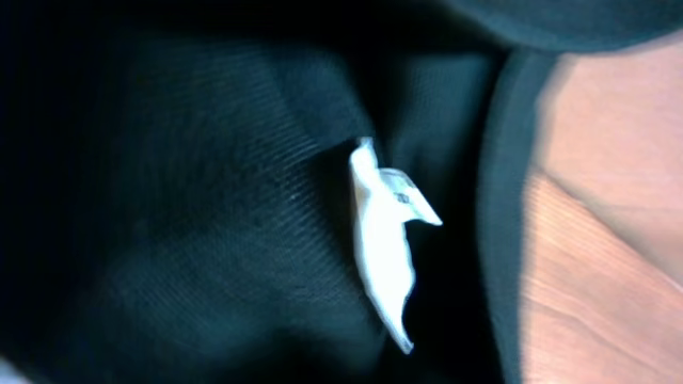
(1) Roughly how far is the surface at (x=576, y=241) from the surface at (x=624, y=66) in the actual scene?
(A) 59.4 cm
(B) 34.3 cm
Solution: B
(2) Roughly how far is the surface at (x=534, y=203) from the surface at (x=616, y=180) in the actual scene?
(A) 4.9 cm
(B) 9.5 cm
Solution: B
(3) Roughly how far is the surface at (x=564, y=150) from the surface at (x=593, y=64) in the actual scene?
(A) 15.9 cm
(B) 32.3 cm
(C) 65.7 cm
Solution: A
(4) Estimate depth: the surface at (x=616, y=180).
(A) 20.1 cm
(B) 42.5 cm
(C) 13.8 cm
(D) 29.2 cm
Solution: B
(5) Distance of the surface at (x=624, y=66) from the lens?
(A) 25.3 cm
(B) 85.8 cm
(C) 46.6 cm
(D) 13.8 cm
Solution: A
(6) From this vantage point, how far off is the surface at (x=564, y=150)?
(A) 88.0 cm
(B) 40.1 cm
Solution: B
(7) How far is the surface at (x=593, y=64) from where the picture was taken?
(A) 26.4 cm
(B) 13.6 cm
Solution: A
